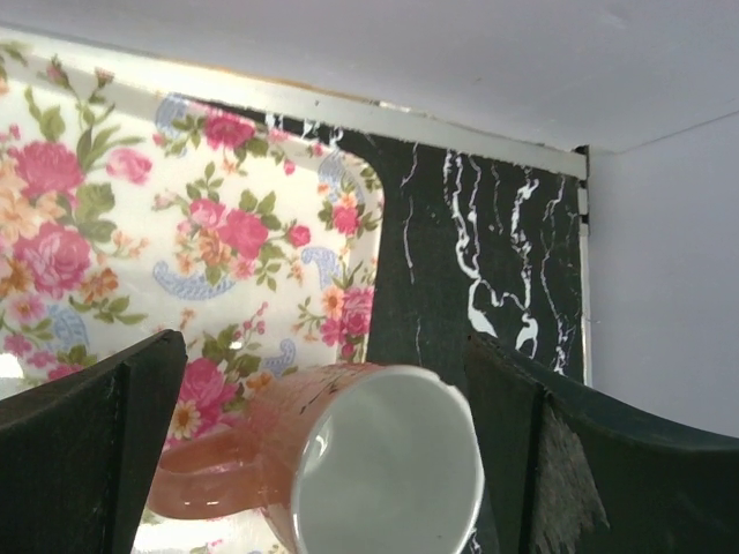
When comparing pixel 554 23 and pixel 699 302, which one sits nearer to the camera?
pixel 554 23

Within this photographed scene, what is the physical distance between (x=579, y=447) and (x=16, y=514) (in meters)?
0.086

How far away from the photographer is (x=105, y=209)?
0.224 metres

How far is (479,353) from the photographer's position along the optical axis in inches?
5.30

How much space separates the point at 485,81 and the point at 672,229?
0.640ft

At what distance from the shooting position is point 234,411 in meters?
0.246

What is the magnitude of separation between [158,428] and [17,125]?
16.6 cm

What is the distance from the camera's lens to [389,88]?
30.9 cm

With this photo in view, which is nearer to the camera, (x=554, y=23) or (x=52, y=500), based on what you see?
(x=52, y=500)

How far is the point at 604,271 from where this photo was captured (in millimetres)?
427

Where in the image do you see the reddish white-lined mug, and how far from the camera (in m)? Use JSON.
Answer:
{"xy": [377, 473], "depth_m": 0.231}

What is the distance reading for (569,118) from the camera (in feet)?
1.187

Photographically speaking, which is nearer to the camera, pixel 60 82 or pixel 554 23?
pixel 60 82

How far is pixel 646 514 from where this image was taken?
6.2 cm

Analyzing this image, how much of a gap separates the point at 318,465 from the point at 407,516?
0.064 meters

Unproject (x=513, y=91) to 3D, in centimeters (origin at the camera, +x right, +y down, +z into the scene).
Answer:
(9.0, -11.7, 32.1)

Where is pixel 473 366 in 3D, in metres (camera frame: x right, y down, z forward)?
(0.029, 0.025, 0.140)

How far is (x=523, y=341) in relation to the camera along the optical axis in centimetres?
35.6
